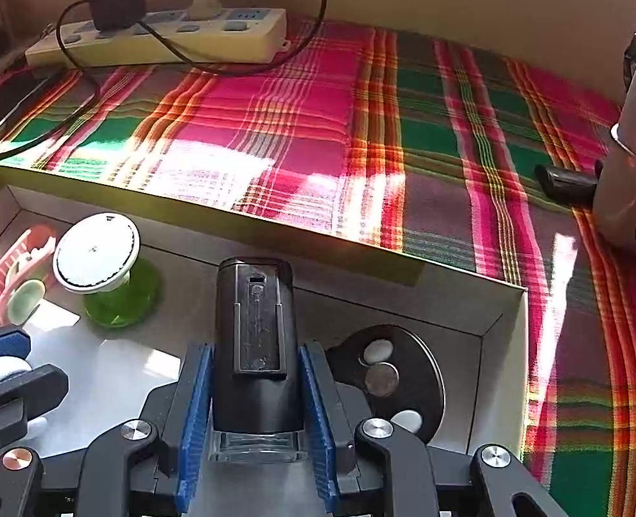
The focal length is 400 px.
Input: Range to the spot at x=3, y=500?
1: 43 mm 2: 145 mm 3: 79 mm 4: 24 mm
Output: 1: 43 mm
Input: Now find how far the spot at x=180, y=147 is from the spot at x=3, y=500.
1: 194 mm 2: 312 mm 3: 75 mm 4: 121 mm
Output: 1: 194 mm
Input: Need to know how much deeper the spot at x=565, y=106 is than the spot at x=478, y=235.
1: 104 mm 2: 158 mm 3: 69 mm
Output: 1: 104 mm
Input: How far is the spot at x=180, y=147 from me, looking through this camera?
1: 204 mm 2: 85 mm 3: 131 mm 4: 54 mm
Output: 1: 204 mm
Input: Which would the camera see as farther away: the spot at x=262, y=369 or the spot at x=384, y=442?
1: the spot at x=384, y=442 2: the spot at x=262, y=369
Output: 2: the spot at x=262, y=369
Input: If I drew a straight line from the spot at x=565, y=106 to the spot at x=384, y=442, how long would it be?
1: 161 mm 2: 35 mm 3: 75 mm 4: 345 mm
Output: 4: 345 mm
